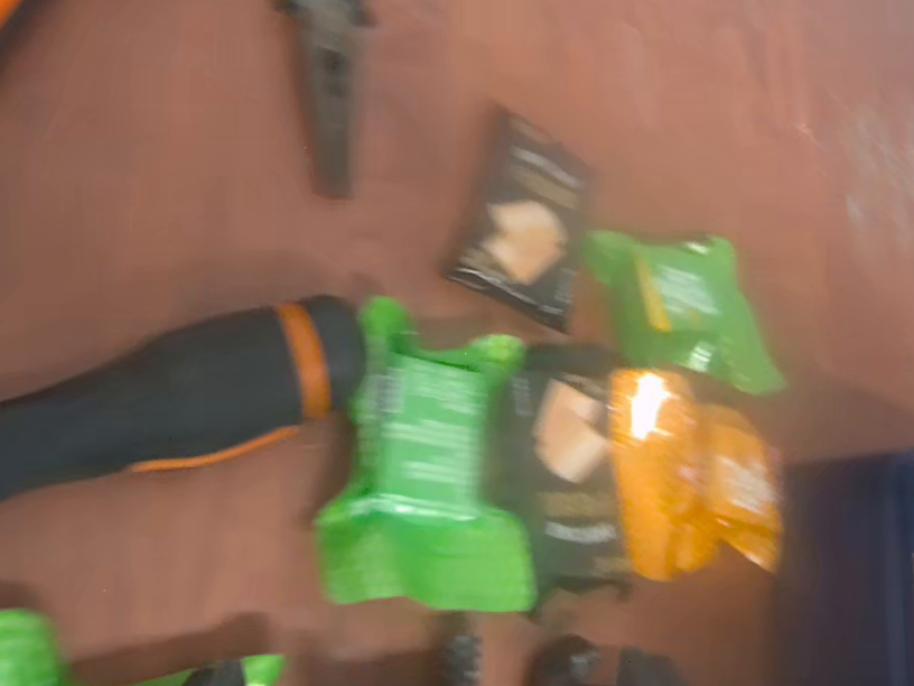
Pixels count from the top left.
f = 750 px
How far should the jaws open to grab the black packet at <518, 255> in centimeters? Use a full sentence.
The width of the black packet at <518, 255> is 4.4 cm.
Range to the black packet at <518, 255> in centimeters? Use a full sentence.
In this image, the depth of the black packet at <518, 255> is roughly 27.4 cm.
